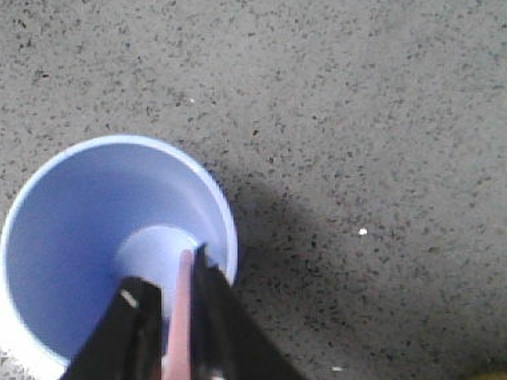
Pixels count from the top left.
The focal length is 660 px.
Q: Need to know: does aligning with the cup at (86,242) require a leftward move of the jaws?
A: Yep.
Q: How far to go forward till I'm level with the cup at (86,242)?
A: The cup at (86,242) is 14.7 cm ahead.
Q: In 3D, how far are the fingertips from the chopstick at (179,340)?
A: approx 1.2 cm
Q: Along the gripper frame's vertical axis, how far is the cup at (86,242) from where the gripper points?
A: Move the gripper 6.5 cm down.
